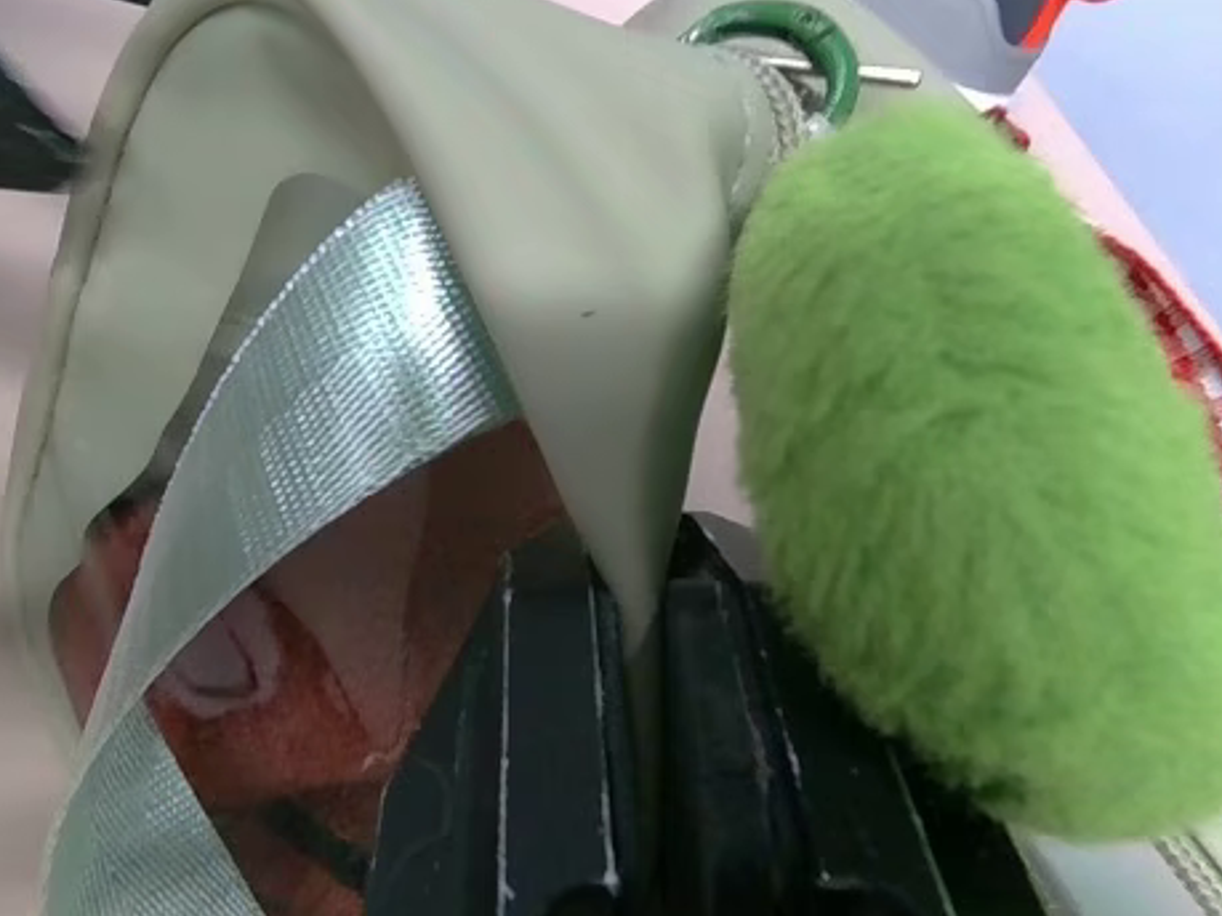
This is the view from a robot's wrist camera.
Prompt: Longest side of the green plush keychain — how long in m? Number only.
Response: 0.048

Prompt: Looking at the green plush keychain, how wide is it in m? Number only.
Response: 0.027

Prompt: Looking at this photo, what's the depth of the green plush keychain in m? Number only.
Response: 0.056

